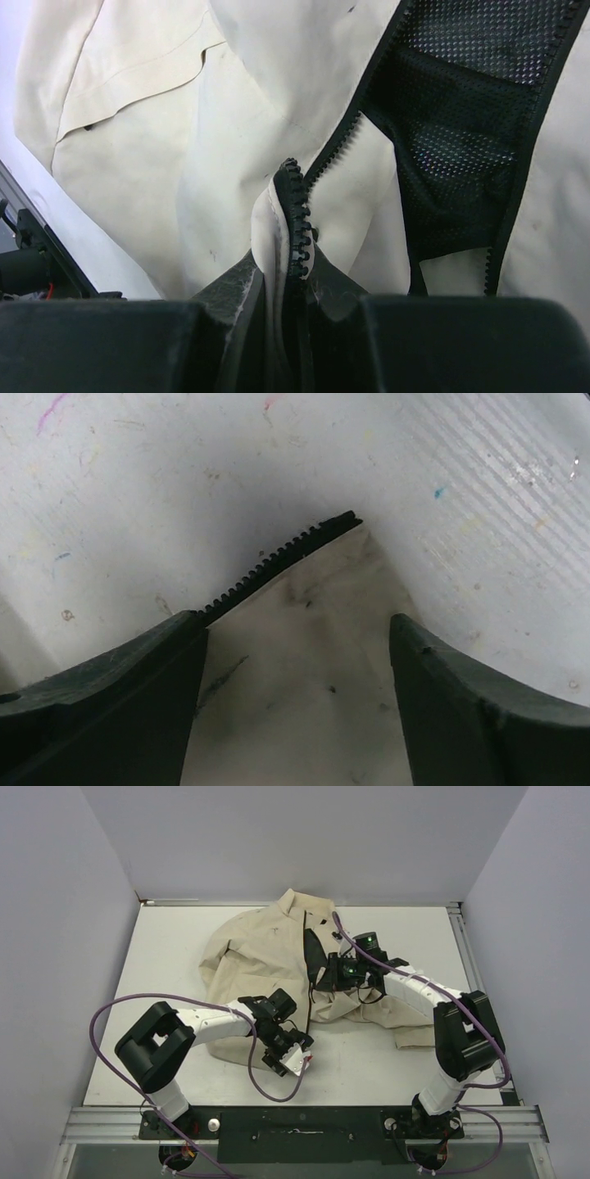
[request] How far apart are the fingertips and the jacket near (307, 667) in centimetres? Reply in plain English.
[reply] The distance separating the jacket near (307, 667) from the fingertips is 2.0cm.
